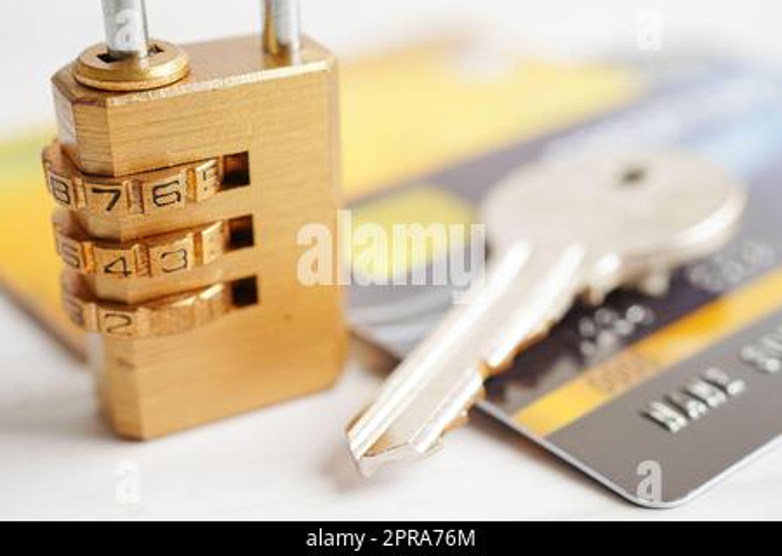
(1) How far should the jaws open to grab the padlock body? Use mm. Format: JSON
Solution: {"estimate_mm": 22}
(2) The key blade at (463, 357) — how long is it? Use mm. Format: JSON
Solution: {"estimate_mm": 27}
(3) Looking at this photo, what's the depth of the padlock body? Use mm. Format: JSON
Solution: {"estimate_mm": 162}
